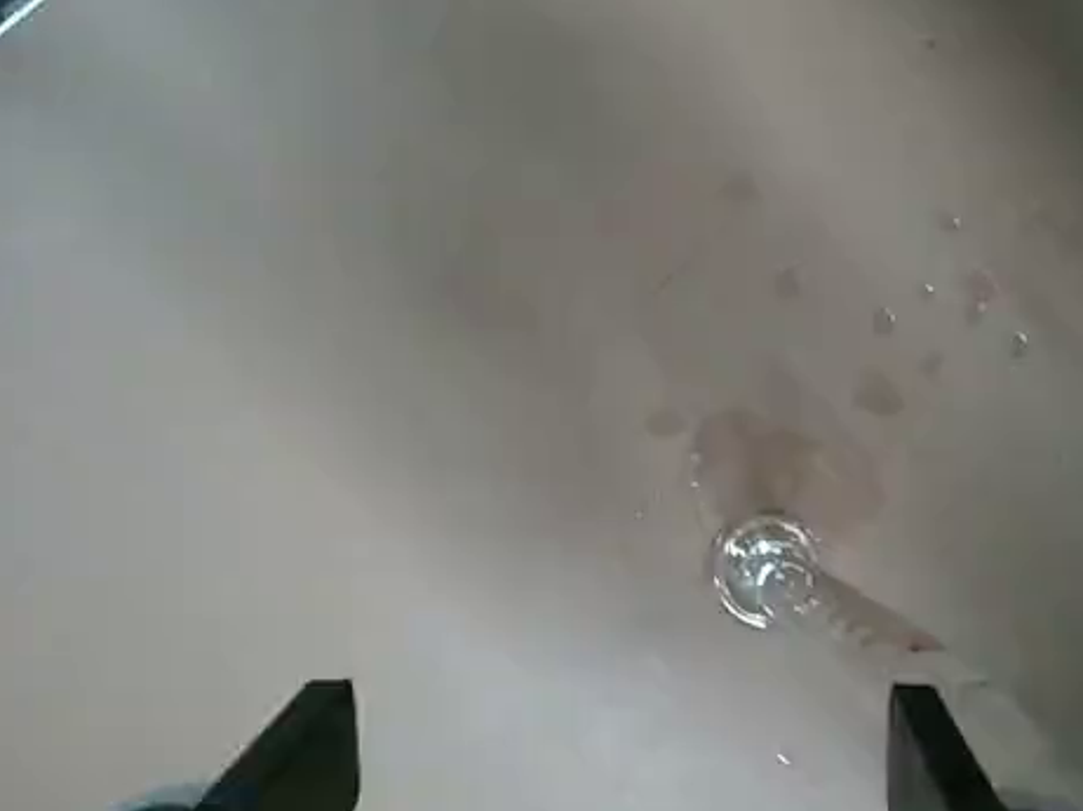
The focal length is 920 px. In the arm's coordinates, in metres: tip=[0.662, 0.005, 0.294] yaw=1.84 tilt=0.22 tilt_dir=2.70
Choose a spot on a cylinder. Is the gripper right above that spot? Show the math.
Cylinder: pixel (767, 567)
Spot straight below the gripper: (581, 530)
Gap right in the picture ≈ 0.093 m
Gap up in the picture ≈ -0.020 m
Picture right, in the arm's axes = (cos(yaw), sin(yaw)) = (cos(1.84), sin(1.84)) = (-0.266, 0.964)
Picture up, in the arm's axes = (-sin(yaw), cos(yaw)) = (-0.964, -0.266)
Move = gap right · picture right + gap up · picture up = 0.093 · (-0.266, 0.964) + (-0.020) · (-0.964, -0.266) = (-0.005, 0.095) m
Target = tip + move = (0.662, 0.005) + (-0.005, 0.095) = (0.657, 0.100) m
Distance to move = √((-0.005)² + 0.095²) = 0.095 m
Lined up (within 0.02 m)? 0.095 ≥ 0.02, so no
